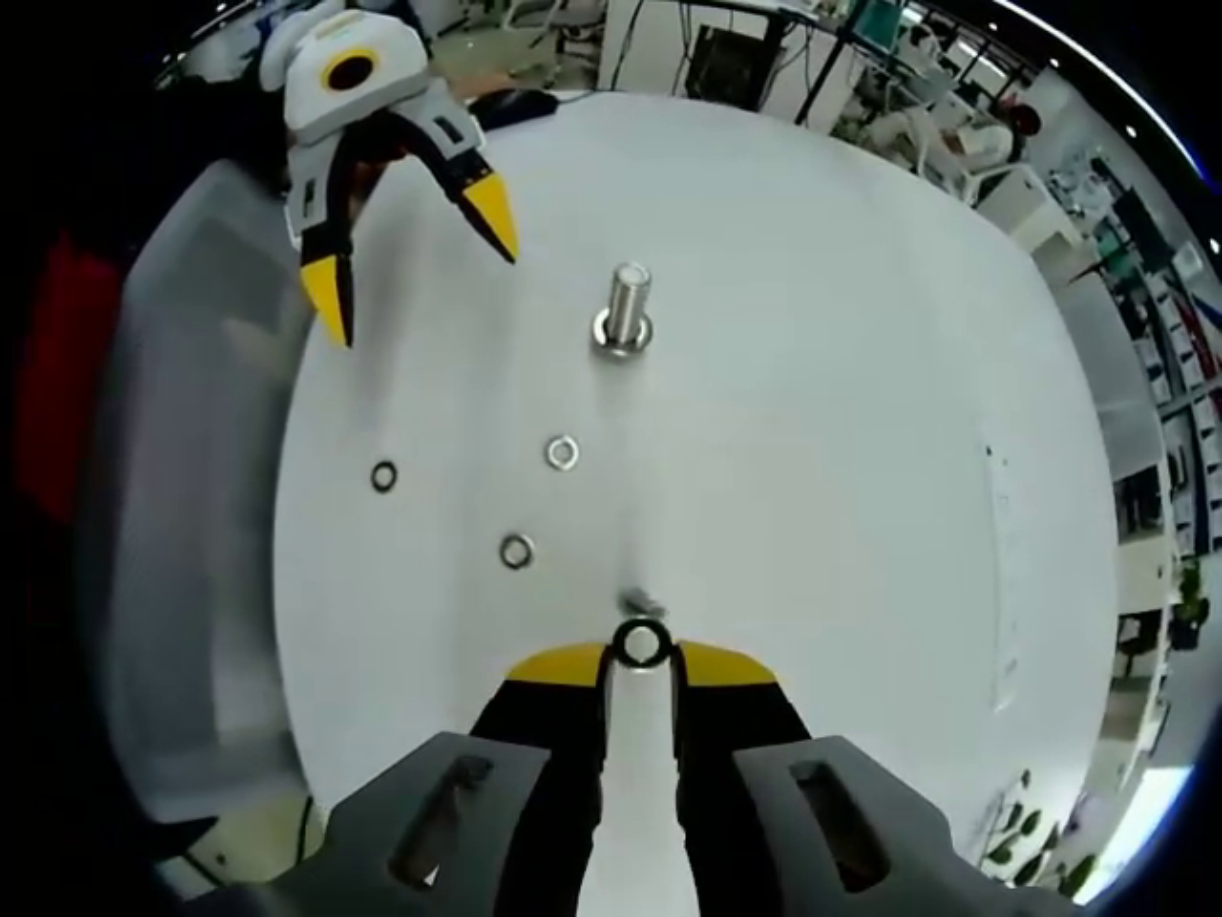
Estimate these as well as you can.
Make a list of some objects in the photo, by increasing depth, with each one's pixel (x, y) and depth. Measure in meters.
- small metal screw: [516, 551], 0.211 m
- silver metal bolt: [623, 327], 0.216 m
- small metal screw: [562, 453], 0.228 m
- metal washer: [644, 337], 0.233 m

